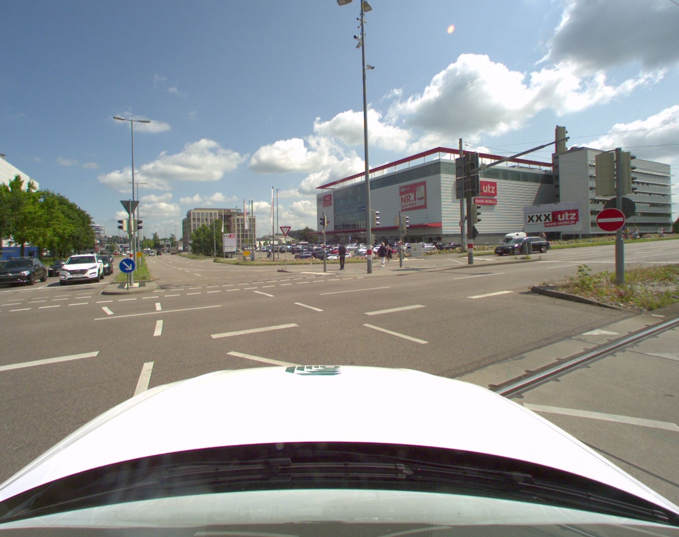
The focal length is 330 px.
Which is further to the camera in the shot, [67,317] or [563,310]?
[67,317]

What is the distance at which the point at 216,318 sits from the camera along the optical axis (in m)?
7.16

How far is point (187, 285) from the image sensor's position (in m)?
14.8

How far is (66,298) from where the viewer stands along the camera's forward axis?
11487 millimetres

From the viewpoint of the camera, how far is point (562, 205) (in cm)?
5198

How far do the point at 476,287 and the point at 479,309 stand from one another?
11.7 feet

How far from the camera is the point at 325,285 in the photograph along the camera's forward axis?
41.2 feet

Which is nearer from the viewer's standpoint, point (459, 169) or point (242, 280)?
point (242, 280)

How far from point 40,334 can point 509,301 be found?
383 inches

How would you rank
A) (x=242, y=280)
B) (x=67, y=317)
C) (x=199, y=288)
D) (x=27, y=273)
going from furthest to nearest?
(x=27, y=273), (x=242, y=280), (x=199, y=288), (x=67, y=317)

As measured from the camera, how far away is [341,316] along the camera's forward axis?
6.92 metres

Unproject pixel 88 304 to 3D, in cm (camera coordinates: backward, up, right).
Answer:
(-982, -113, -787)

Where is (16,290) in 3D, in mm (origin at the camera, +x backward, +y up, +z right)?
(-15549, -1154, -16415)

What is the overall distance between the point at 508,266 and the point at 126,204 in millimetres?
18815

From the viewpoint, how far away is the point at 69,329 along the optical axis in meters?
6.51

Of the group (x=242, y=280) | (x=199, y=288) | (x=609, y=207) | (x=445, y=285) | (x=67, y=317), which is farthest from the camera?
(x=242, y=280)

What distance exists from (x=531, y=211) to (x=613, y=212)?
52751mm

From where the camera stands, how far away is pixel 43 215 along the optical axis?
1863 inches

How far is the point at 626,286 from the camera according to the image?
860 cm

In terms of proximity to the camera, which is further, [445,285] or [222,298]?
[445,285]

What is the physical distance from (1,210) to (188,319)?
37206 mm

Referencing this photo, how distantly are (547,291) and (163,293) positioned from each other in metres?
12.3

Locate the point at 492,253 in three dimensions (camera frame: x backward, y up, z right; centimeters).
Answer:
(-3262, 153, 1405)
